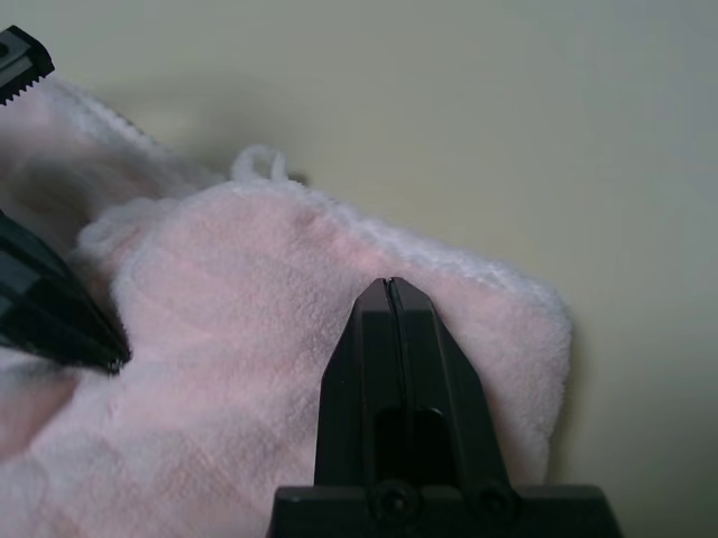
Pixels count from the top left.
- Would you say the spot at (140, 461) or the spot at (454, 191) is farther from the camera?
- the spot at (454, 191)
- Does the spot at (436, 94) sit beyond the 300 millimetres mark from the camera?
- no
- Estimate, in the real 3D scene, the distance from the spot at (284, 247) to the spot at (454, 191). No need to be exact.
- Best guess: 72 millimetres.
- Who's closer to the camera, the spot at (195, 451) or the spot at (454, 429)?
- The spot at (454, 429) is in front.
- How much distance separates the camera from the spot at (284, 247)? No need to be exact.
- Looks like 134 millimetres.
